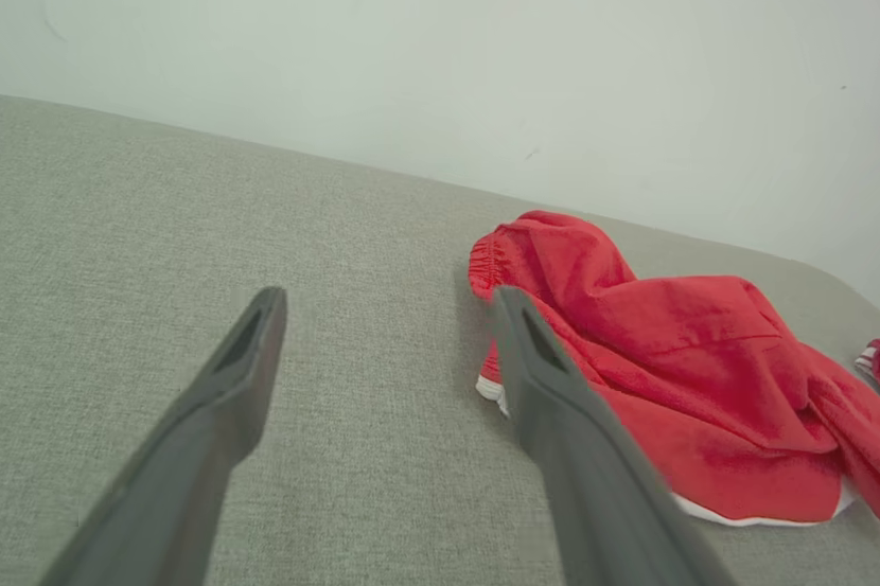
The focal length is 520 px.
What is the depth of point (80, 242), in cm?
27.7
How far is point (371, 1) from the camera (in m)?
0.55
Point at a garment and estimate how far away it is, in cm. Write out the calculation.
Location: (758, 424)
Opposite edges: (519, 217), (841, 501)
Apparent size = √((841 - 519)² + (501 - 217)²) = 429 px
Real size ≈ 22.1 cm
Depth = focal length · real size / apparent size = 520 · 22.1 / 429 = 26.8 cm
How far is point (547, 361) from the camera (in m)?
0.09
